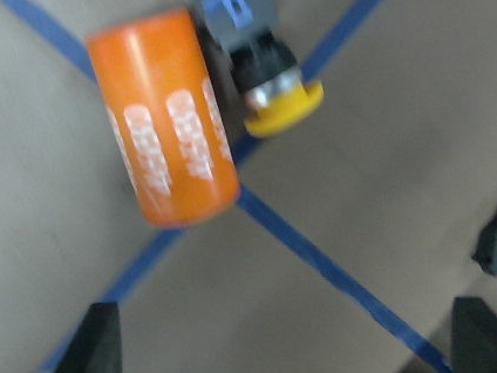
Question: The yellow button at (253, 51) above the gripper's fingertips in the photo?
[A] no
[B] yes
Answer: [B] yes

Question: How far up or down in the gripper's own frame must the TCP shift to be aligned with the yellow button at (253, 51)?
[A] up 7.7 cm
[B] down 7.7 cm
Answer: [A] up 7.7 cm

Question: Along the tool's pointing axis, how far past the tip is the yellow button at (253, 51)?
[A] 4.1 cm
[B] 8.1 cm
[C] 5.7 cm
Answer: [B] 8.1 cm

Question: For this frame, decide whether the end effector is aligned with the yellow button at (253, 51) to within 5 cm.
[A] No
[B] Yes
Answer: [A] No

